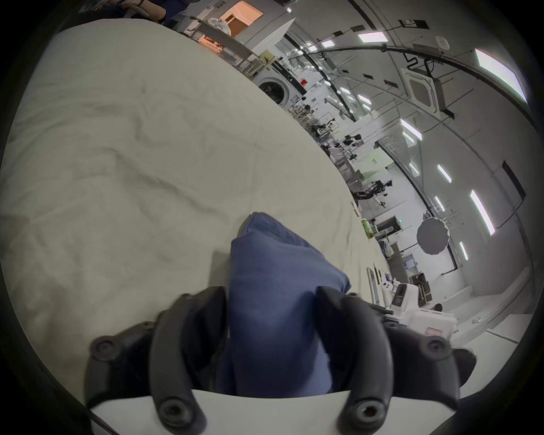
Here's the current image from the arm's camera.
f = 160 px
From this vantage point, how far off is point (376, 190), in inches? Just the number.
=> 154.3
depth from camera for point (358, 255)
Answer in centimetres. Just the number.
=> 49.4
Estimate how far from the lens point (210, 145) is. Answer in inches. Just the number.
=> 7.4
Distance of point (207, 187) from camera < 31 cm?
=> Yes.
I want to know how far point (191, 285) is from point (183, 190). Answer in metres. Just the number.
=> 0.083
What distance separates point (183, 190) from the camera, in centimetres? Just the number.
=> 13.1
